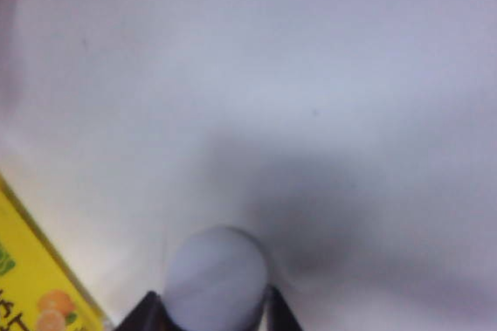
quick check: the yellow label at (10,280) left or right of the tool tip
Left
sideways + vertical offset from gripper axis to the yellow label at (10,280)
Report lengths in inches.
Left 3.2in; down 1.4in
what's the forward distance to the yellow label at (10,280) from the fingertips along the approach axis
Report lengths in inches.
1.5in
